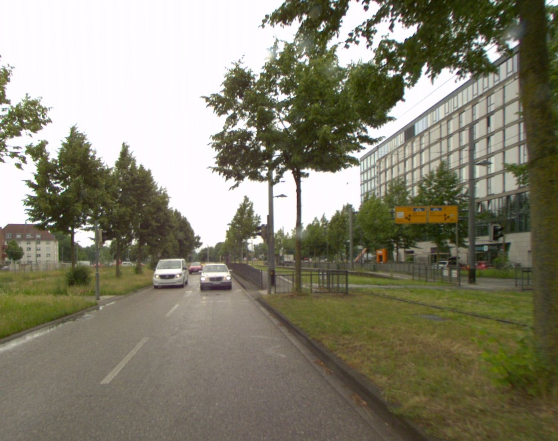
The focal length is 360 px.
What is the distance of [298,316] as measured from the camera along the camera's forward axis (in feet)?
31.1

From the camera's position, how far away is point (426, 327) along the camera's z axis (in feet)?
28.6

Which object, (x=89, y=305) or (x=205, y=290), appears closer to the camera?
(x=89, y=305)

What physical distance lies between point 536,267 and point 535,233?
0.30 meters

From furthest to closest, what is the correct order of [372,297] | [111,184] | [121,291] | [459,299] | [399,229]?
1. [399,229]
2. [111,184]
3. [121,291]
4. [372,297]
5. [459,299]

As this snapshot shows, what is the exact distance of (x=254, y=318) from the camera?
1024 centimetres

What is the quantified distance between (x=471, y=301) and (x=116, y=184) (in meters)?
26.2

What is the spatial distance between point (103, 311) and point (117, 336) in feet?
16.3

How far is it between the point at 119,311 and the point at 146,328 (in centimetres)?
371

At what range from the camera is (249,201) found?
33194 mm

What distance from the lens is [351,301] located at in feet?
45.1

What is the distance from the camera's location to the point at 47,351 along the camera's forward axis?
6.27m

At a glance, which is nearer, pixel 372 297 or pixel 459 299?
pixel 459 299

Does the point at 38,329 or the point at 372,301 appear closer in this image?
the point at 38,329

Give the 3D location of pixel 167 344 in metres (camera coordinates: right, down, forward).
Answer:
(-2.30, 2.51, 6.93)

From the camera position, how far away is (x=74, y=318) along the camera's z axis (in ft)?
33.6

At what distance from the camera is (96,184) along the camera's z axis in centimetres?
2088

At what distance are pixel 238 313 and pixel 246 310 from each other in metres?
0.81

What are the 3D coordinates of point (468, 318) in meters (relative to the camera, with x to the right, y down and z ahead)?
(4.59, 2.52, 9.94)

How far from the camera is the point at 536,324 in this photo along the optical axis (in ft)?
11.9

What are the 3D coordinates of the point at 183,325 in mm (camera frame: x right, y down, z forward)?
(-2563, 2755, 9087)

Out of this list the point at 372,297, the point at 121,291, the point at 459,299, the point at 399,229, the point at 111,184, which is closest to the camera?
the point at 459,299

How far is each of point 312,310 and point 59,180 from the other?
17.7 meters
